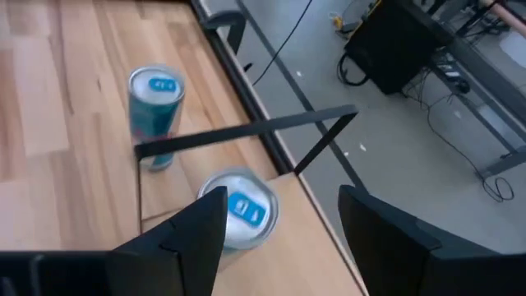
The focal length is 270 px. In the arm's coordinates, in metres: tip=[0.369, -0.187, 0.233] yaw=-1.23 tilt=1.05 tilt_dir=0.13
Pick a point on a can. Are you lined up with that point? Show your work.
Can: pixel (252, 214)
Where the gripper would land, going straight down: (241, 245)
Error right in the picture ≈ 0.005 m
Error up in the picture ≈ 0.018 m
Picture right, in the arm's axes = (cos(yaw), sin(yaw)) = (cos(-1.23), sin(-1.23)) = (0.334, -0.942)
Picture up, in the arm's axes = (-sin(yaw), cos(yaw)) = (0.942, 0.334)
Move = error right × picture right + error up × picture up = 0.005 × (0.334, -0.942) + 0.018 × (0.942, 0.334) = (0.019, 0.001) m
Target = tip + move = (0.369, -0.187) + (0.019, 0.001) = (0.388, -0.186) m
Distance to move = √(0.019² + 0.001²) = 0.019 m
Lined up (within 0.02 m)? 0.019 < 0.02, so yes
